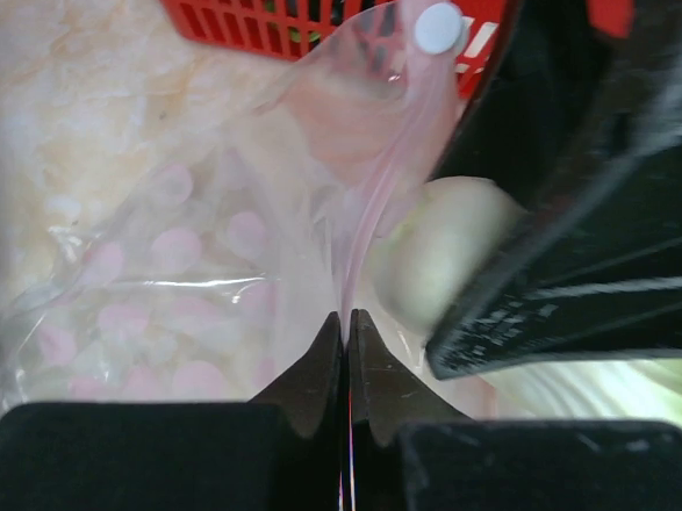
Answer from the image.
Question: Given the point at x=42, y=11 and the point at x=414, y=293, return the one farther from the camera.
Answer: point at x=42, y=11

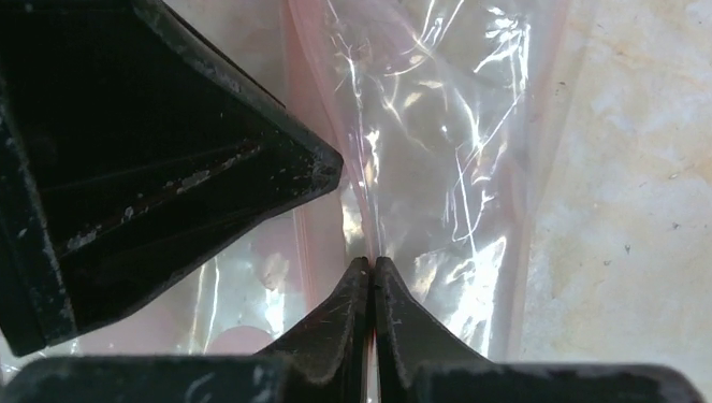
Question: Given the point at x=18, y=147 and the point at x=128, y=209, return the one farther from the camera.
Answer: point at x=128, y=209

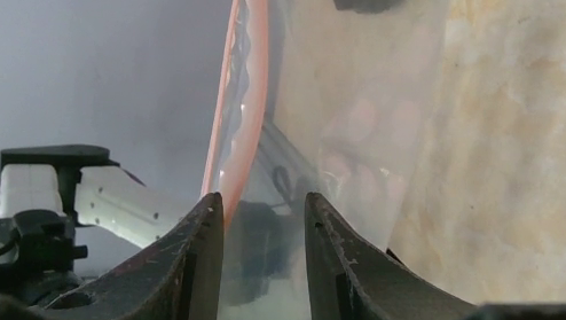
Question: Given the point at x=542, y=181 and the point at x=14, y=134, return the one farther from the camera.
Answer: point at x=14, y=134

